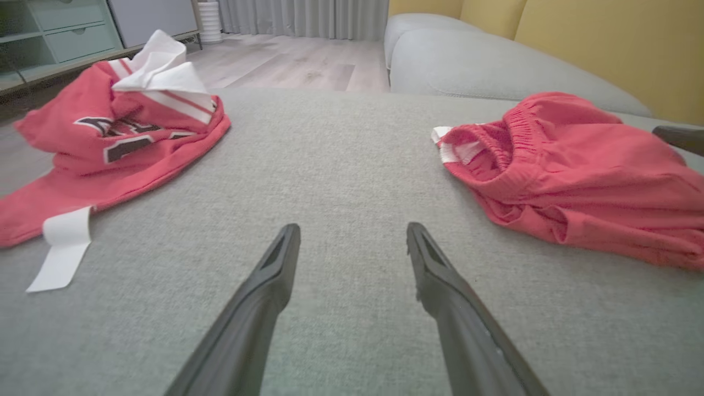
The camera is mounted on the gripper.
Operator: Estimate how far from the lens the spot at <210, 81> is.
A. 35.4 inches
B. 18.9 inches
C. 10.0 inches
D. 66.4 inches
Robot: D
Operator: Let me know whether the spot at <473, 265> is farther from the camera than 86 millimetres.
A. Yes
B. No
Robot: A
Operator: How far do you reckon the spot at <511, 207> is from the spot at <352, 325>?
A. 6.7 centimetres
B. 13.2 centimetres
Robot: B
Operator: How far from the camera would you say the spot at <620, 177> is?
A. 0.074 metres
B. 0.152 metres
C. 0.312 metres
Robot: B
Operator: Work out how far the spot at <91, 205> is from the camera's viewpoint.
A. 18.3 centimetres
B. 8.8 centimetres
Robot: A
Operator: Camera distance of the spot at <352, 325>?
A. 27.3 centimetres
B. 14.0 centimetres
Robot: B
